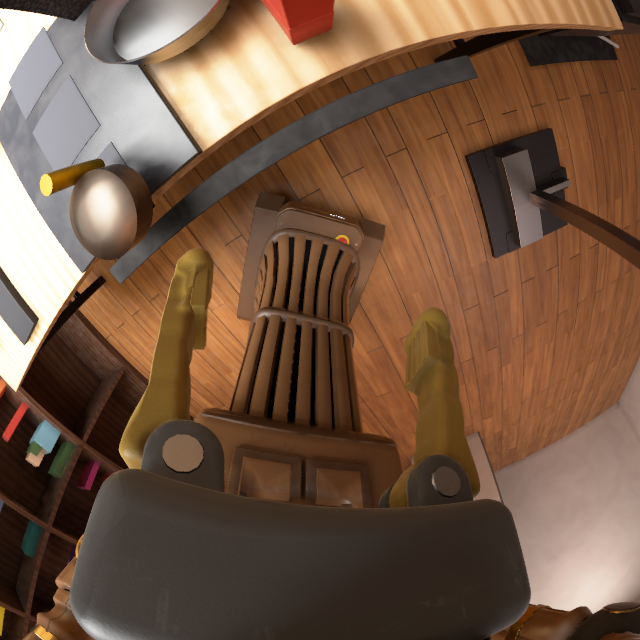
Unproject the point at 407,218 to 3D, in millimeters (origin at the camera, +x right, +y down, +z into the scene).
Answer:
(344, -399, 1028)

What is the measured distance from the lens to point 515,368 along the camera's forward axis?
5.101 ft

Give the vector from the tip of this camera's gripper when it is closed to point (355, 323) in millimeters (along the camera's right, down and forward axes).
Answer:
(169, 26, 1195)

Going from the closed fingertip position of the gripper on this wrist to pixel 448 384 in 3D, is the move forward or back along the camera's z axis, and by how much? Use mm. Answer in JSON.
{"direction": "back", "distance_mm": 38}

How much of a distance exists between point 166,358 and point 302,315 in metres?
0.589

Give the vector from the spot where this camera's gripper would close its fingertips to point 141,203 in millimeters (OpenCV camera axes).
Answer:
(-173, -104, 86)

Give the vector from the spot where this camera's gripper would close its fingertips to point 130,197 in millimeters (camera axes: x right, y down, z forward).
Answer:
(-175, -105, 70)

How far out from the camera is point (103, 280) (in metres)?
1.150

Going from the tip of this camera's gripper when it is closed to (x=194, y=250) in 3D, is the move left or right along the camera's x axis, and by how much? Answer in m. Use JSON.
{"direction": "left", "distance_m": 0.052}

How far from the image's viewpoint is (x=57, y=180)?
0.514 feet

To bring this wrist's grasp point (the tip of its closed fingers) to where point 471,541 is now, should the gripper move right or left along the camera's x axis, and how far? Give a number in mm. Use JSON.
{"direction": "right", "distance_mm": 30}

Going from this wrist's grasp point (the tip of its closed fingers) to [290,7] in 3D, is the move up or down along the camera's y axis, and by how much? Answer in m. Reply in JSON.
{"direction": "up", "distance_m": 0.221}

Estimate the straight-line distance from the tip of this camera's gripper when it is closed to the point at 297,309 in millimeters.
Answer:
550

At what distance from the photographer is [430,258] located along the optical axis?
112.7cm

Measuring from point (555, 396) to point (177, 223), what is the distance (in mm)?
2808

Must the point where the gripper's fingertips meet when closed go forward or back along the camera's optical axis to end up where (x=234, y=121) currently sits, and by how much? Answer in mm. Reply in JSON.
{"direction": "forward", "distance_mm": 110}

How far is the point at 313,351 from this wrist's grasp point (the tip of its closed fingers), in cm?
48.3

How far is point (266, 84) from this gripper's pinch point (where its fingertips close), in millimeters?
260

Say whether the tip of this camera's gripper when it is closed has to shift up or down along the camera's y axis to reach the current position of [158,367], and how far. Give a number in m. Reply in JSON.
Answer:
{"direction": "down", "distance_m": 0.022}

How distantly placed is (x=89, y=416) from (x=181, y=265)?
5.802ft
